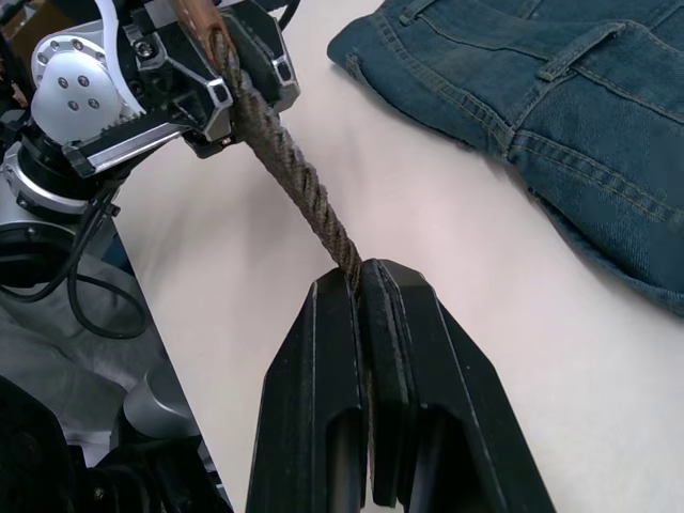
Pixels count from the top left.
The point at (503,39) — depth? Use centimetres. About 29.0 centimetres.
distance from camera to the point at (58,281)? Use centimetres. About 28.8 centimetres.
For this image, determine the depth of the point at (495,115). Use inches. About 9.9 inches.
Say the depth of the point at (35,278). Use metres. About 0.297 metres.
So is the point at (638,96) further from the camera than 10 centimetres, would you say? Yep.
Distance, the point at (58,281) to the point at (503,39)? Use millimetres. About 354 millimetres.
